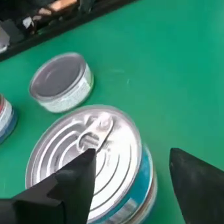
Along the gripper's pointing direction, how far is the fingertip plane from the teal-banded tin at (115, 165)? 2 cm more.
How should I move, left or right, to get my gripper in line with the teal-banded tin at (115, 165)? Left!
